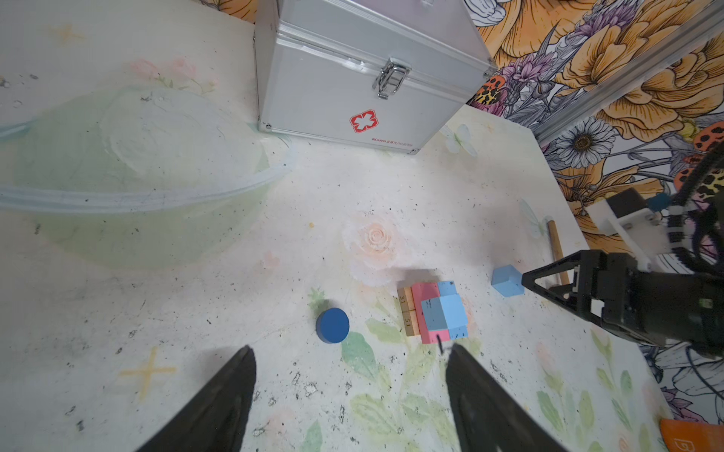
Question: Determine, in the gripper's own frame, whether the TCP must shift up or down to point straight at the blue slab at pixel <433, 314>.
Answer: For pointing at the blue slab at pixel <433, 314>, the required vertical shift in the gripper's frame is down.

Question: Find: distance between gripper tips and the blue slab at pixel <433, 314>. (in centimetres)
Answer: Distance is 19 cm.

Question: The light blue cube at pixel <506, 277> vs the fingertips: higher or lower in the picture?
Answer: The light blue cube at pixel <506, 277> is higher in the picture.

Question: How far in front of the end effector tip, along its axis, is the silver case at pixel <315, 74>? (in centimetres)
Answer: Close to 23 cm.

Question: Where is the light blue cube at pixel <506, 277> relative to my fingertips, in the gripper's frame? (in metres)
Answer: Go 0.23 m right, 0.15 m down and 0.23 m forward.

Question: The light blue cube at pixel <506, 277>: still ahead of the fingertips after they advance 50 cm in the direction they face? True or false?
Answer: false

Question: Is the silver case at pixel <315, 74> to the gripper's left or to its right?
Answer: Hmm, left.

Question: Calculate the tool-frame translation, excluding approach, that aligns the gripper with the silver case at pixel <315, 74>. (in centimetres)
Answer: In the tool frame, pointing the fingers straight at the silver case at pixel <315, 74> calls for a shift of 3 cm left and 9 cm up.

